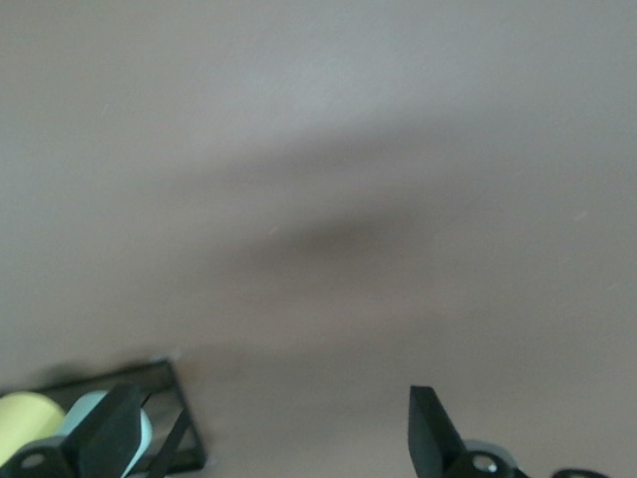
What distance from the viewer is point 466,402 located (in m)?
0.479

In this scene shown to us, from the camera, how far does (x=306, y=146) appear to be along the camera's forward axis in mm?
414

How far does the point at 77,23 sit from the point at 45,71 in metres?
0.053

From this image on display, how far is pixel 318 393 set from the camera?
0.482 metres

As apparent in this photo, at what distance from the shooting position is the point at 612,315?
1.472 ft

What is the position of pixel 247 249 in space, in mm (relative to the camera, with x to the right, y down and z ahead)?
(-69, 10, 442)

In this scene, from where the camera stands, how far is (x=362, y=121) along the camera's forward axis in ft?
1.336

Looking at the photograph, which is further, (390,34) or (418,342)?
(418,342)

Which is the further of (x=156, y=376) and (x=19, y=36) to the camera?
(x=156, y=376)

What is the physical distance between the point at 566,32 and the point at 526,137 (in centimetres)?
9.1

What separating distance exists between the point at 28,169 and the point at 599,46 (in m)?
0.526

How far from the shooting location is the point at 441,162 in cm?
41.5

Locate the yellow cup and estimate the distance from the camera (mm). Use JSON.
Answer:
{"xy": [11, 431], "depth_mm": 368}

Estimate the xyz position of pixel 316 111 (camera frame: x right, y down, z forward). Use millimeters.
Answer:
(-2, -114, 406)

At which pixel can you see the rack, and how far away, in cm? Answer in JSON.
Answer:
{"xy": [170, 411], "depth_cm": 48.6}

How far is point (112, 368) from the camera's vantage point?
48.2cm

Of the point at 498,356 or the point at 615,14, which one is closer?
the point at 615,14

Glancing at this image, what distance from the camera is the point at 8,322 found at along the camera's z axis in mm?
471

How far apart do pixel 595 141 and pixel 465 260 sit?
154 mm

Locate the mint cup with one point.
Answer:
[79,409]
